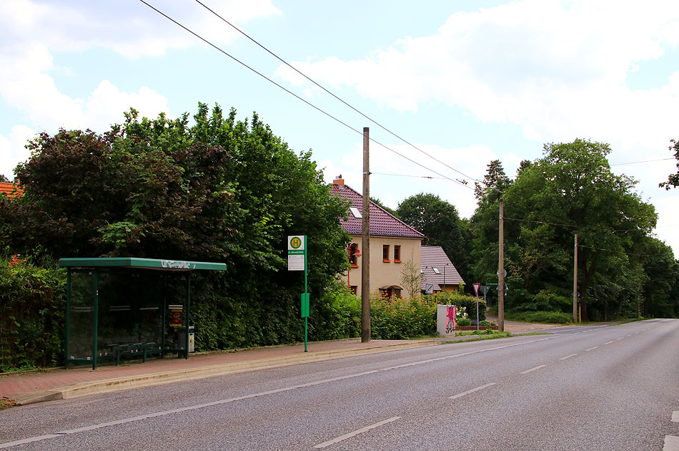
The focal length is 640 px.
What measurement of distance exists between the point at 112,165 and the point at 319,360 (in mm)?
7503

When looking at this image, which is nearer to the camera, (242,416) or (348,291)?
(242,416)

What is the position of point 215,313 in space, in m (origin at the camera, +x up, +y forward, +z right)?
(-2.53, 18.25, -3.55)

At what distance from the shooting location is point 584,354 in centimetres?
2047

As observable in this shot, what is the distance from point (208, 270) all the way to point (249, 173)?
4.04m

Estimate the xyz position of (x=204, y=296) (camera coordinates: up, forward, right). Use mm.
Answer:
(-1976, 17875, -3782)

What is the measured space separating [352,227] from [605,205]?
90.6ft

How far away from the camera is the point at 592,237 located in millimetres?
58438

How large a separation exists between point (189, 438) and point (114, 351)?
8.05 meters

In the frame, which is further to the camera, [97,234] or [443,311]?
[443,311]

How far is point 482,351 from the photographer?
21.3m

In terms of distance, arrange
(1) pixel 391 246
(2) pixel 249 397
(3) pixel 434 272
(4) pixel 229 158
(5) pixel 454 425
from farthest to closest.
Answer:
(3) pixel 434 272 → (1) pixel 391 246 → (4) pixel 229 158 → (2) pixel 249 397 → (5) pixel 454 425

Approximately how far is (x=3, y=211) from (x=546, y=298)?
171ft

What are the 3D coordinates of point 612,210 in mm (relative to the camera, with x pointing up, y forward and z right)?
(1422, 58938, 25306)

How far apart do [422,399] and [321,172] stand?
13.6 meters

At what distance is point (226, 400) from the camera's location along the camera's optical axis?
9922 mm

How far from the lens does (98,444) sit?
675 cm

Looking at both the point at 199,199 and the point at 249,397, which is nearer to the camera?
the point at 249,397

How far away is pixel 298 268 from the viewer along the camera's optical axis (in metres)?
19.0

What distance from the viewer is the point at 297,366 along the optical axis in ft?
52.4

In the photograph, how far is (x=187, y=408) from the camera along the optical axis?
360 inches

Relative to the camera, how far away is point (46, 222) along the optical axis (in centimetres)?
1491

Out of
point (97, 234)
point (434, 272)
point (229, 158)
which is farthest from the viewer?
point (434, 272)
